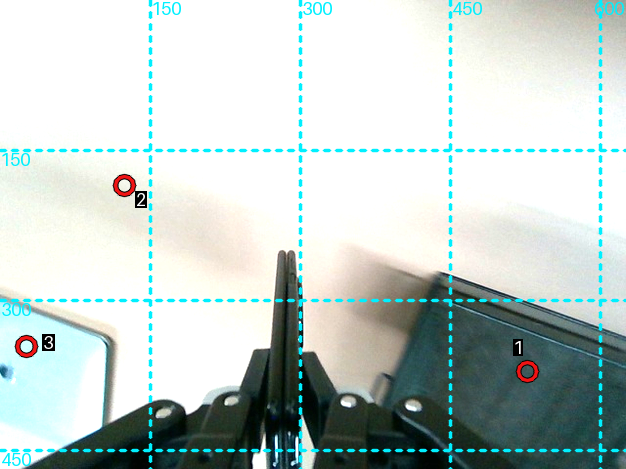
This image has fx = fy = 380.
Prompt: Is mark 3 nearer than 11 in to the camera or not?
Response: No

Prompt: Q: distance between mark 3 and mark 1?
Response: roughly 24.7 in

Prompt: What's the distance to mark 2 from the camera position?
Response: Roughly 16.8 in.

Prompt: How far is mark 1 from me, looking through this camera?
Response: Estimated at 15.2 in.

